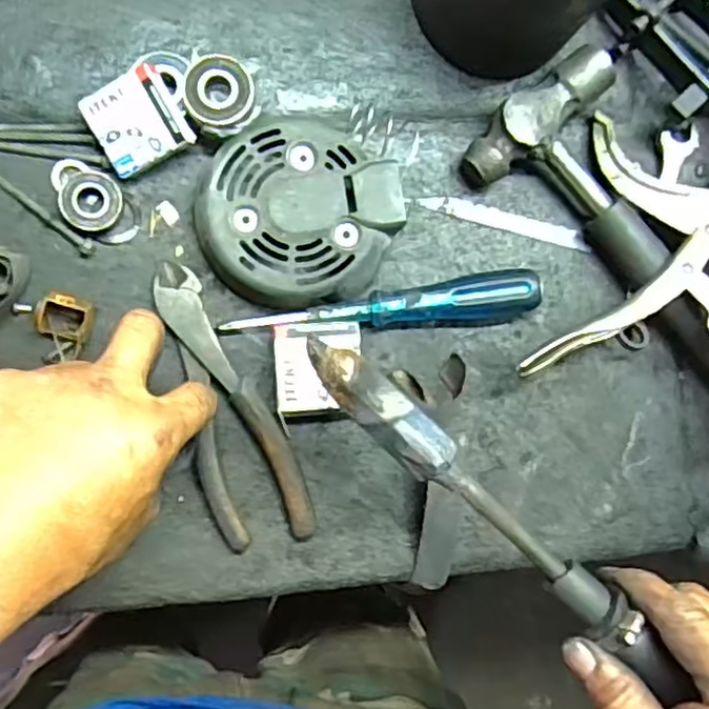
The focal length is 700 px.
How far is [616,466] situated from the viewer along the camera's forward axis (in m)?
0.451

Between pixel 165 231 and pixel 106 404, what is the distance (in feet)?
0.514

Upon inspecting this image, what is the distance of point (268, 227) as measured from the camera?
401mm

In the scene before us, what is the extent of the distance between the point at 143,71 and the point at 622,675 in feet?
1.279

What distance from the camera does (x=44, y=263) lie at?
41.0cm

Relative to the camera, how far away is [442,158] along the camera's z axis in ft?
1.484

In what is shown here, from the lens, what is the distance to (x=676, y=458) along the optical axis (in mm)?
456

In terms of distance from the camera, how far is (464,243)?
1.475 feet

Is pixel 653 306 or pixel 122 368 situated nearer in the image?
pixel 122 368

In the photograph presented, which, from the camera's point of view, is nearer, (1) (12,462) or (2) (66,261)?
(1) (12,462)

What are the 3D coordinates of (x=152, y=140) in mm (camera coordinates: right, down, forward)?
(-115, -121, 396)

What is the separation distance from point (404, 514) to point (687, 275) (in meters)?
0.225

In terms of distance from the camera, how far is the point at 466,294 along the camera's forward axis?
0.420 m

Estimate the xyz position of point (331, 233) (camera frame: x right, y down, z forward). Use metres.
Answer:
(-0.013, -0.071, 0.409)

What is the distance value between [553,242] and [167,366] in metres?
0.259

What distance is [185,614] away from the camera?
0.860 meters

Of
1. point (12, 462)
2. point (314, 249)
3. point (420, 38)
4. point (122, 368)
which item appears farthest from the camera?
point (420, 38)

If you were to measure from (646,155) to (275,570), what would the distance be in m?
0.366

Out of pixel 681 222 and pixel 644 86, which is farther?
pixel 644 86

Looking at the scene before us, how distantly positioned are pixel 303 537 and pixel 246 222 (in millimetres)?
188

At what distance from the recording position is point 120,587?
407 millimetres

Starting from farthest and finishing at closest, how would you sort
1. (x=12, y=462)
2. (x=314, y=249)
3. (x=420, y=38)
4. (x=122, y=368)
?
(x=420, y=38) > (x=314, y=249) > (x=122, y=368) > (x=12, y=462)

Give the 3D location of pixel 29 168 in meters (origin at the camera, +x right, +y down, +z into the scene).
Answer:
(-0.189, -0.108, 0.407)
